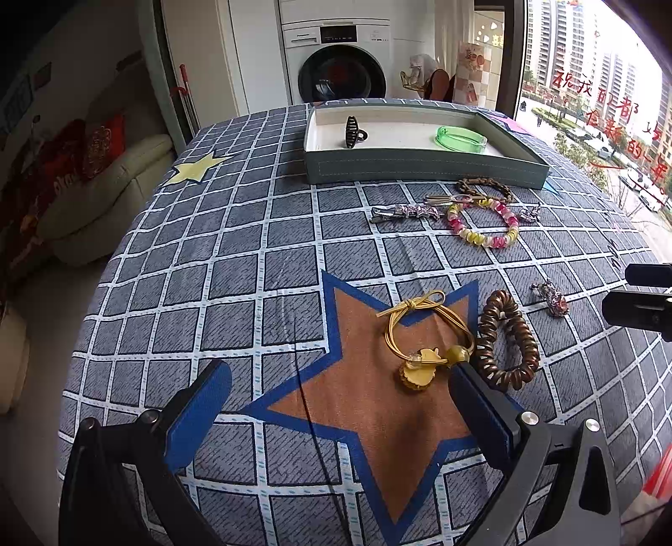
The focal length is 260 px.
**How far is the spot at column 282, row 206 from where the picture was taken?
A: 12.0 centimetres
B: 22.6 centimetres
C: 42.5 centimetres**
B

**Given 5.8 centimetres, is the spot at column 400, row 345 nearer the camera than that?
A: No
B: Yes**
A

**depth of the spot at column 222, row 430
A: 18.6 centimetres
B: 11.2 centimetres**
B

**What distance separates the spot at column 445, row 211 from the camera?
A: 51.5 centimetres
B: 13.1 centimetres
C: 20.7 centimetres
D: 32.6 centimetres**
C

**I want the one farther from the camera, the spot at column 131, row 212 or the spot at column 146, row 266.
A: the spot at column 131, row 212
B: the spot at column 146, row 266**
A

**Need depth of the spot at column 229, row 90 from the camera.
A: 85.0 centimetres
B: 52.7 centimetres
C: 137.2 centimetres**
A

